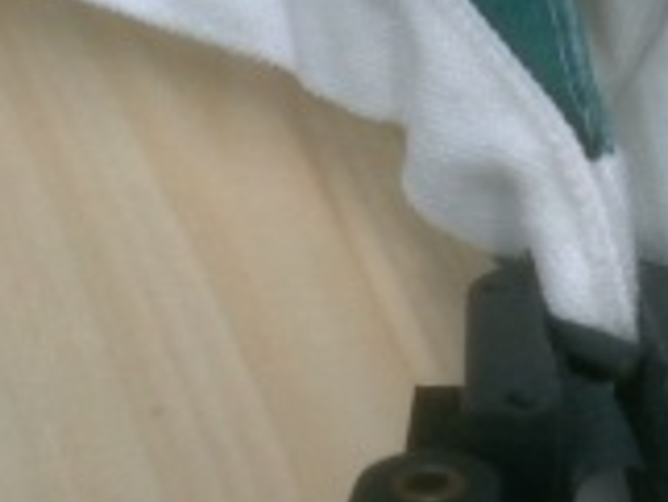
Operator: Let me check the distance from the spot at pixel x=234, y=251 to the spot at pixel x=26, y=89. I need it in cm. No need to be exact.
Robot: 5 centimetres
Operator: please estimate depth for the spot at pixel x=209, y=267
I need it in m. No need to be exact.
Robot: 0.14 metres
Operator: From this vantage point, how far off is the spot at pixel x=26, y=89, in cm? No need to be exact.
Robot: 16 centimetres
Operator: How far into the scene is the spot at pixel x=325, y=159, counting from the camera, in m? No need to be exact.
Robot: 0.14 metres
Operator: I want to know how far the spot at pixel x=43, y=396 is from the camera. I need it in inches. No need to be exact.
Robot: 6 inches
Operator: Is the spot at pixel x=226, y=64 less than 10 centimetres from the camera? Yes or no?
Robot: No
